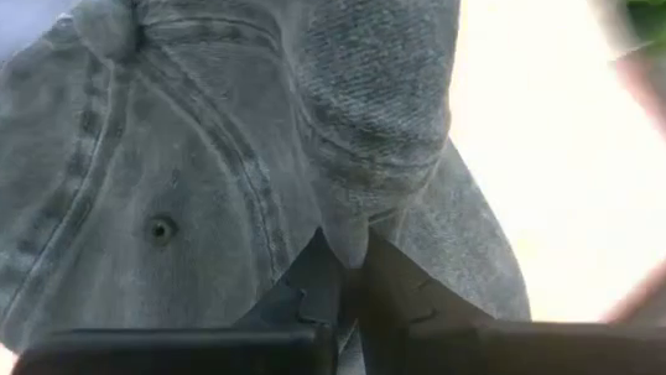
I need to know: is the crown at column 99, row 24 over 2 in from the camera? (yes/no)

yes

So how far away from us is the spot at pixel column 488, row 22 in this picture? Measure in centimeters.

34.3

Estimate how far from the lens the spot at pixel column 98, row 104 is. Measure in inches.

4.8

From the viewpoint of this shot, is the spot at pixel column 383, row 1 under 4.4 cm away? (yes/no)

no

